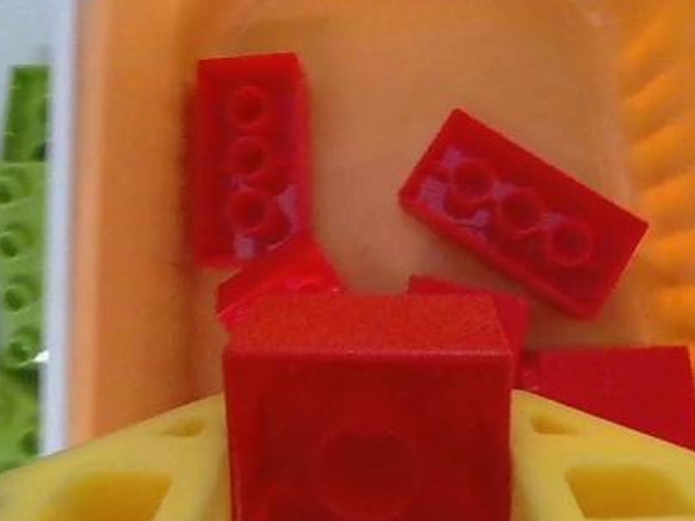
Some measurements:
Suppose a hand presses on the camera-view left side of the red lego near 545,229 and shoves it sideways; will the red lego near 545,229 go away from the gripper or toward the gripper?
Answer: away from the gripper
Splitting the image down the middle and listing items per half, on which half's list, left or right, does the red lego near 545,229 appear?
Answer: right
